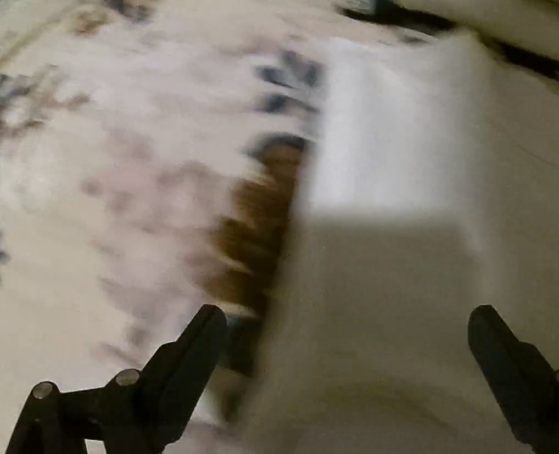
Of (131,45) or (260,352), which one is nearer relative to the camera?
(260,352)

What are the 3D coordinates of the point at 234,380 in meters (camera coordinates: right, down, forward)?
(-0.030, 0.090, 0.181)

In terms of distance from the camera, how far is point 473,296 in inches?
7.56

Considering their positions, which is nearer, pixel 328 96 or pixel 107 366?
pixel 107 366

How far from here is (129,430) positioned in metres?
0.060

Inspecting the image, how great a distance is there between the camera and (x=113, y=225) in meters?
0.218

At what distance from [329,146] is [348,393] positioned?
0.169 m

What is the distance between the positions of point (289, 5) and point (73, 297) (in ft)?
1.095

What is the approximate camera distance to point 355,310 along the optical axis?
7.60 inches

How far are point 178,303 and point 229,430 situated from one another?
0.275 ft

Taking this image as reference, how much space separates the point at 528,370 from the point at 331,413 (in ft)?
0.438

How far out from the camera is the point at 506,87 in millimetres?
244

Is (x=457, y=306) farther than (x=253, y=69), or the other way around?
(x=253, y=69)

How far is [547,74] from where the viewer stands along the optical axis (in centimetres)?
24.1

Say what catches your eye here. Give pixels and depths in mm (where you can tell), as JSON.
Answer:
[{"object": "bed sheet", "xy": [85, 127], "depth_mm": 254}, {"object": "white cloth", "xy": [431, 171]}]

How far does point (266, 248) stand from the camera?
0.210 meters

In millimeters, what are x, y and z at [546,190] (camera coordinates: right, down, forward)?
(222, -30, 213)

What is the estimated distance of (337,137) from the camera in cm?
23.8
